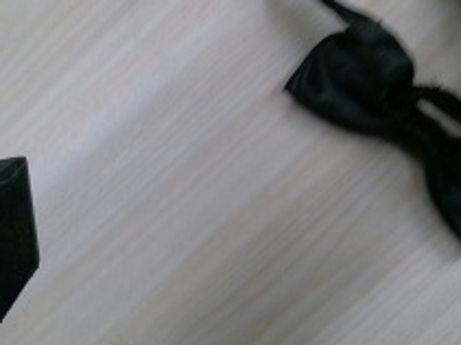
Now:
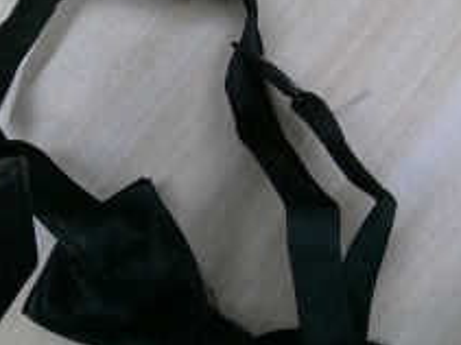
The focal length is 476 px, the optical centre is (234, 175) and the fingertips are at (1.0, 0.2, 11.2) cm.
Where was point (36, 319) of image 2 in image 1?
[295, 94]
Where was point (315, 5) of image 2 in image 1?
out of view
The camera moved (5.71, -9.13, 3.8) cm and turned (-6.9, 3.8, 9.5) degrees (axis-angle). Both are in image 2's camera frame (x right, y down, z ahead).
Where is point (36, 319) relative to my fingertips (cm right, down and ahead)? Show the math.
In image 1: (295, 94)
Lens distortion: small
With the camera's turn undone = (295, 94) rotated by (6.9, -3.8, -9.5) degrees = (245, 28)
Parallax in y = 28 − 319 = -291 px
Pixels from centre = 28 − 175 = -147 px
Depth = (focal length × move down − pixels from centre × move ahead) ÷ parallax = (476 × (-9.13) − (-147) × 3.8) ÷ (-291) = (-4345.88 − (-558.6)) ÷ (-291) = -3787.28 ÷ (-291) = 13.0 cm
Right of the camera = (x − centre x) × depth ÷ focal length = (36 − 234) × 13.0 ÷ 476 = -5.4 cm
Down from the camera = (y − centre y) × depth ÷ focal length = (319 − 175) × 13.0 ÷ 476 = 3.9 cm
Offset = (right, down, depth) − fingertips = (-5.4, 3.9, 13.0) − (1.0, 0.2, 11.2) = (-6.4, 3.7, 1.8) cm
Would closing now pinch that exact spot? no
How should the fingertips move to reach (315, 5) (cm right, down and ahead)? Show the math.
In image 1: out of view, so can't triangulate
Depth ≈ 13.9 cm
Right of the camera = (x − centre x) × depth ÷ focal length = (315 − 234) × 13.9 ÷ 476 = 2.4 cm
Down from the camera = (y − centre y) × depth ÷ focal length = (5 − 175) × 13.9 ÷ 476 = -5.0 cm
Offset = (right, down, depth) − fingertips = (2.4, -5.0, 13.9) − (1.0, 0.2, 11.2) = (1.4, -5.2, 2.7) cm
Would closing now pinch that exact spot? no
